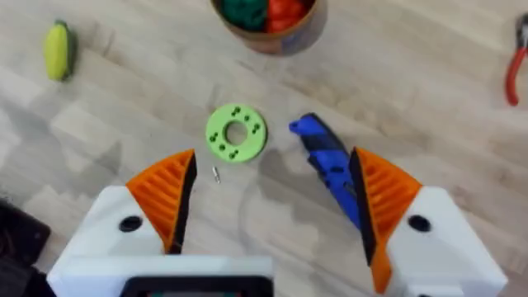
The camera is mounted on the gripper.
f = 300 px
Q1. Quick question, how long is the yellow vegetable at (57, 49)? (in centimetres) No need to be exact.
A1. It measures roughly 9 cm.

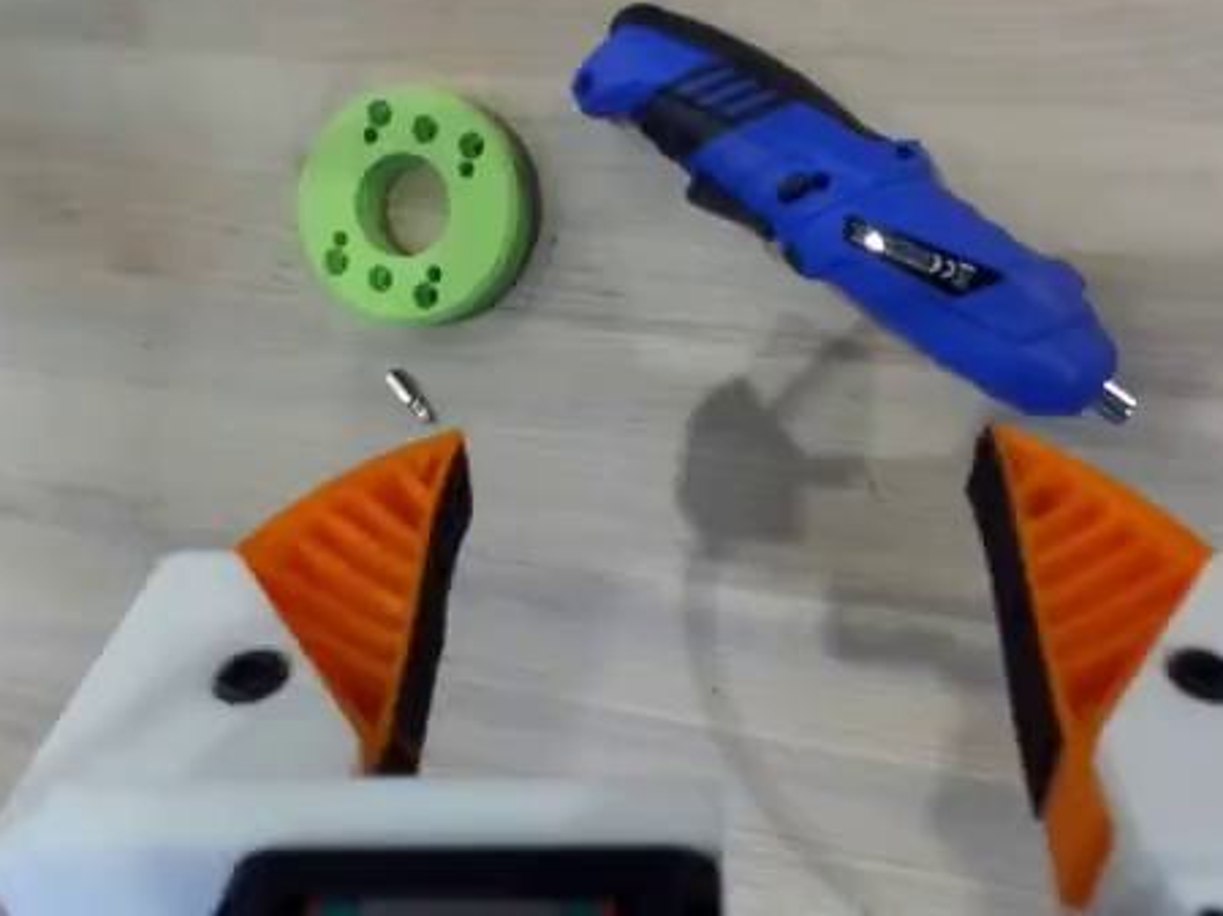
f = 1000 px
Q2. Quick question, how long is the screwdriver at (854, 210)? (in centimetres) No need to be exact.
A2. It measures roughly 20 cm.

